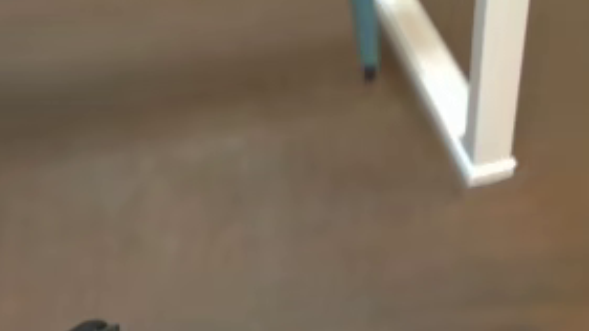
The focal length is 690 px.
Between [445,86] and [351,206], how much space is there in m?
0.091

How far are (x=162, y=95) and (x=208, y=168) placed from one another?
0.063 meters

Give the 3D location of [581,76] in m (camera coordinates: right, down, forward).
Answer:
(0.178, -0.055, 0.404)

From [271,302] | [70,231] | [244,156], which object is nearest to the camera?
[271,302]

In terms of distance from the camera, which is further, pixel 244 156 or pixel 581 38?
pixel 581 38

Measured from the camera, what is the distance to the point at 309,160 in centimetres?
36.9

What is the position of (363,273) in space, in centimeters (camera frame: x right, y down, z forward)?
(3.3, 5.0, 32.4)

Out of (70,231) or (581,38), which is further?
(581,38)

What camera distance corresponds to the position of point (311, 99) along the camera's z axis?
1.306 feet

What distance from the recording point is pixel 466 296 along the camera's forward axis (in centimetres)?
31.3

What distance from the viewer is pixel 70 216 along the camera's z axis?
0.352 m

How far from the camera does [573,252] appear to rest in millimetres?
324

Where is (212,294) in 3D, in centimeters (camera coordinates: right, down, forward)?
(-3.5, 5.7, 32.1)

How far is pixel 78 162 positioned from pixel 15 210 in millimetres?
38

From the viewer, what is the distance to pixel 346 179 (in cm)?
36.0

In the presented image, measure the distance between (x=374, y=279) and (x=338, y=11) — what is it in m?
0.203

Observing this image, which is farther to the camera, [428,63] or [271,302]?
[428,63]

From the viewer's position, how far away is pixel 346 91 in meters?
0.402

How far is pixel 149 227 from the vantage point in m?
0.345

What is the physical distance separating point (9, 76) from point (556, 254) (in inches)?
12.61

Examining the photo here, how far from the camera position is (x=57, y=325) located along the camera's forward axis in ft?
1.030

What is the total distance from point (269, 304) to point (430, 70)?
6.44 inches

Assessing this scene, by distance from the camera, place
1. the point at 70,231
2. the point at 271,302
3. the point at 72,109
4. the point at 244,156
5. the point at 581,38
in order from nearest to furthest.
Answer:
the point at 271,302, the point at 70,231, the point at 244,156, the point at 72,109, the point at 581,38
